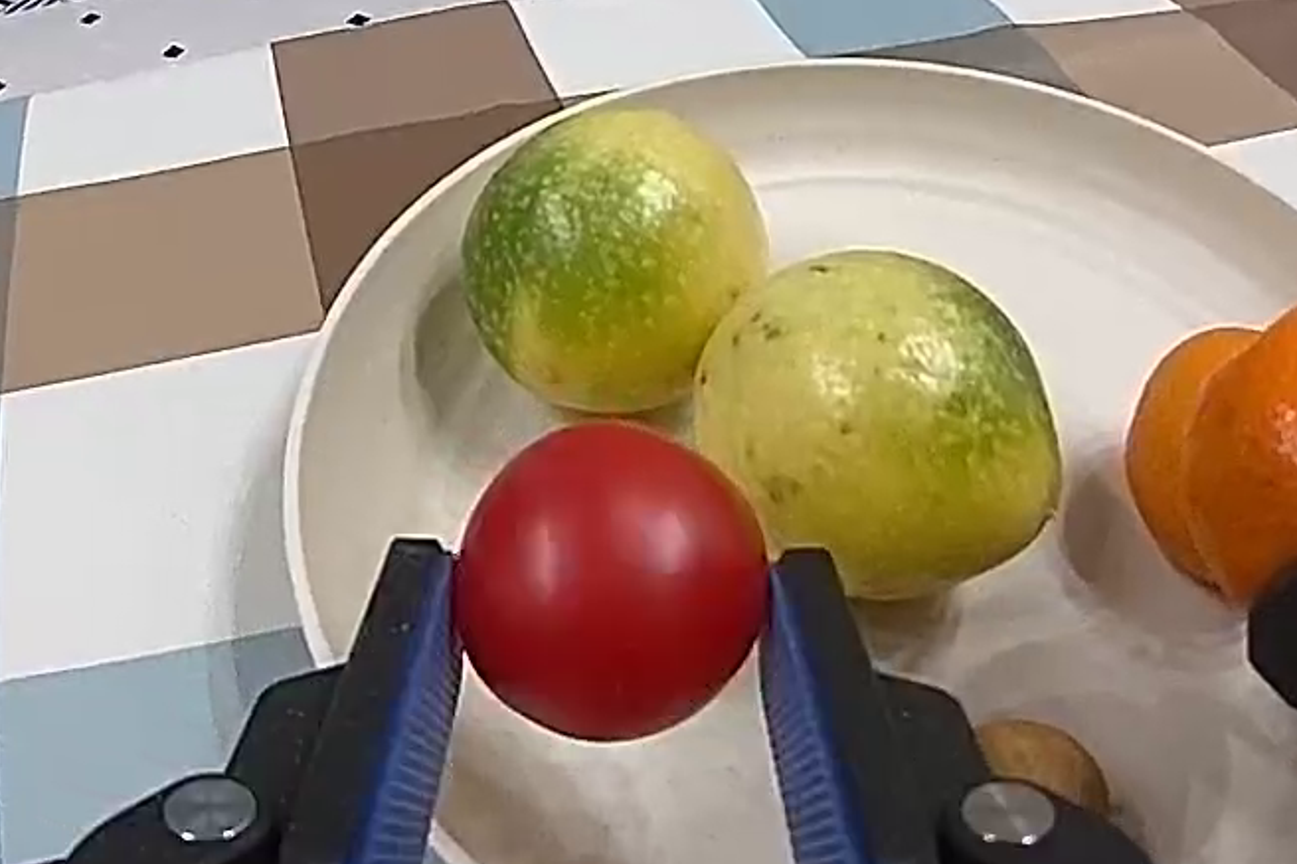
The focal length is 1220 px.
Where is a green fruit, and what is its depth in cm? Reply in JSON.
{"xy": [878, 410], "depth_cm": 19.6}
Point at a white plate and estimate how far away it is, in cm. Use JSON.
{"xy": [1110, 232], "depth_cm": 29.9}
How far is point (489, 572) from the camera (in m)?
0.115
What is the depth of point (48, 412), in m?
0.272
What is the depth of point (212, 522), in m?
0.249
